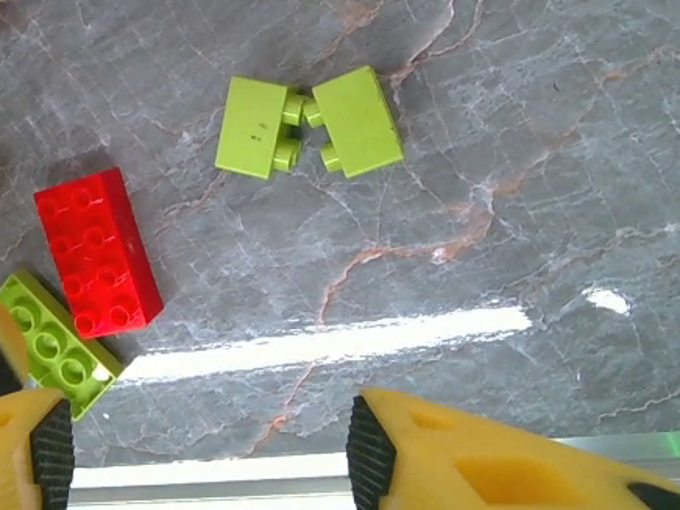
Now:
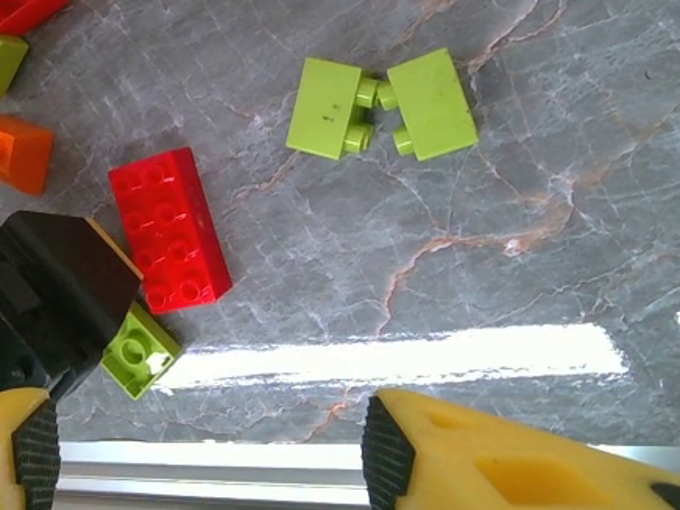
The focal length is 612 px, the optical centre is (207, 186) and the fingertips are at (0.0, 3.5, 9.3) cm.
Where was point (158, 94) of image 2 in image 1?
[82, 112]
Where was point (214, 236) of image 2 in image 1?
[144, 257]
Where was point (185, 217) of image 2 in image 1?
[114, 239]
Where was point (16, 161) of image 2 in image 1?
out of view
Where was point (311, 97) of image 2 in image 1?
[238, 117]
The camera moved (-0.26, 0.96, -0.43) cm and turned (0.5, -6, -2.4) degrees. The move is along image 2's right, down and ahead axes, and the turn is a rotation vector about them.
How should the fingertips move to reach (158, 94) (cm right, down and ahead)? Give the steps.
Same point in image 1: (82, 112)
Lens distortion: small
Without the rotation = (82, 112) rotated by (-0.5, 6, 2.4) degrees = (151, 115)
Parallax in y = 115 - 94 = 21 px
Pixels from centre = 115 - 186 = -71 px
Depth = (focal length * move down - pixels from centre * move ahead) / parallax = (612 * 0.96 - (-71) * (-0.43)) / 21 = (587.52 - 30.53) / 21 = 556.99 / 21 = 26.5 cm
Right of the camera = (x - centre x) * depth / focal length = (158 - 207) * 26.5 / 612 = -2.1 cm
Down from the camera = (y - centre y) * depth / focal length = (94 - 186) * 26.5 / 612 = -4.0 cm
Offset = (right, down, depth) - fingertips = (-2.1, -4.0, 26.5) - (0.0, 3.5, 9.3) = (-2.1, -7.5, 17.2) cm
Between the fingers? no
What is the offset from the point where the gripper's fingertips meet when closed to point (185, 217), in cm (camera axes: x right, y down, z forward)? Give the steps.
Same point in image 1: (114, 239)
Lens distortion: small
Without the rotation = (114, 239) rotated by (-0.5, 6, 2.4) degrees = (176, 241)
Parallax in y = 241 - 217 = 24 px
Pixels from centre = 241 - 186 = 55 px
Depth = (focal length * move down - pixels from centre * move ahead) / parallax = (612 * 0.96 - 55 * (-0.43)) / 24 = (587.52 - (-23.65)) / 24 = 611.17 / 24 = 25.5 cm
Right of the camera = (x - centre x) * depth / focal length = (185 - 207) * 25.5 / 612 = -0.9 cm
Down from the camera = (y - centre y) * depth / focal length = (217 - 186) * 25.5 / 612 = 1.3 cm
Offset = (right, down, depth) - fingertips = (-0.9, 1.3, 25.5) - (0.0, 3.5, 9.3) = (-0.9, -2.2, 16.2) cm
Between the fingers? no
